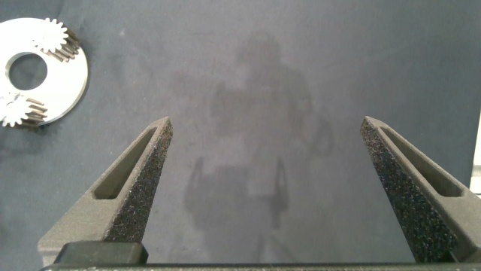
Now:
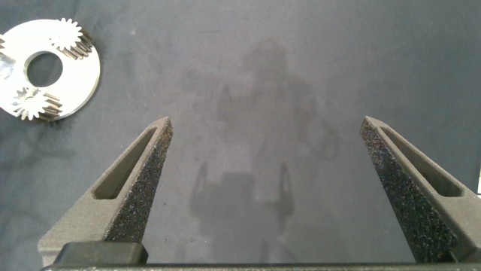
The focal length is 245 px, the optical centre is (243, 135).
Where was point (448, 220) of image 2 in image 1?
on the gripper
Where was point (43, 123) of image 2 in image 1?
[27, 130]
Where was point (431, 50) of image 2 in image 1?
[427, 54]
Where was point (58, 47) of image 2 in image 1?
[42, 49]
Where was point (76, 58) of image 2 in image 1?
[61, 60]
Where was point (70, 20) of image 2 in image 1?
[54, 20]
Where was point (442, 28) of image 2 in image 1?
[438, 32]
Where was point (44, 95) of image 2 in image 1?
[27, 100]
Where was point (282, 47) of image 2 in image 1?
[277, 50]
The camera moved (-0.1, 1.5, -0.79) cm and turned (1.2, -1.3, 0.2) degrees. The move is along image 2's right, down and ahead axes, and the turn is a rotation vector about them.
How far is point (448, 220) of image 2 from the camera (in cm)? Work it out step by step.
Match in image 1: it moves with the camera, so can't triangulate
Estimated depth ≈ 6.9 cm
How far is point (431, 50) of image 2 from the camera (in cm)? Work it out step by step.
Match in image 1: (427, 54)
Lens distortion: small
With the camera's turn undone = (427, 54) rotated by (-1.2, 1.3, -0.2) degrees = (434, 58)
Disparity in y = 58 - 50 = 8 px, too small to triangulate
Estimated depth ≈ 36.3 cm
